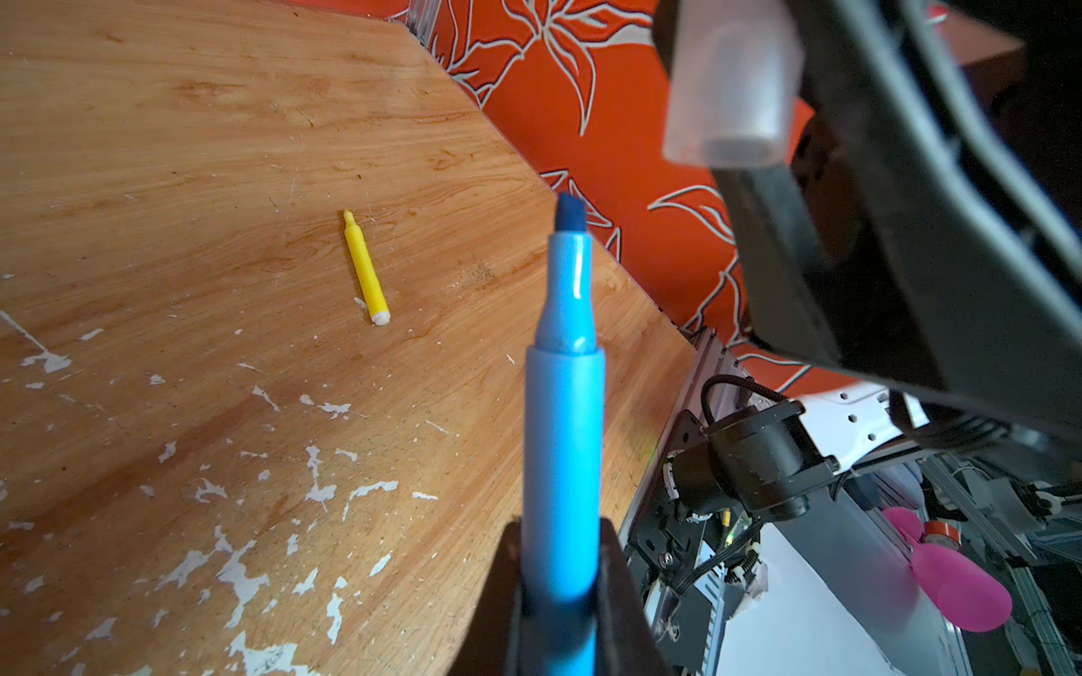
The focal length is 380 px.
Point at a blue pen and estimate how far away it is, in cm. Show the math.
Position in the image: (565, 357)
Edges: (524, 434), (601, 436)
Span in the image = √((601 - 524)² + (436 - 434)²) = 77 px
True span ≈ 1.4 cm
Depth = focal length · true span / span in the image = 380 · 1.4 / 77 = 6.9 cm
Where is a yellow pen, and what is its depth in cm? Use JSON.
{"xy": [355, 238], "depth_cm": 35.1}
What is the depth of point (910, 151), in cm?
4.4
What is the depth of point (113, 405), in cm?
21.8
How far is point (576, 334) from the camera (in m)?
0.065
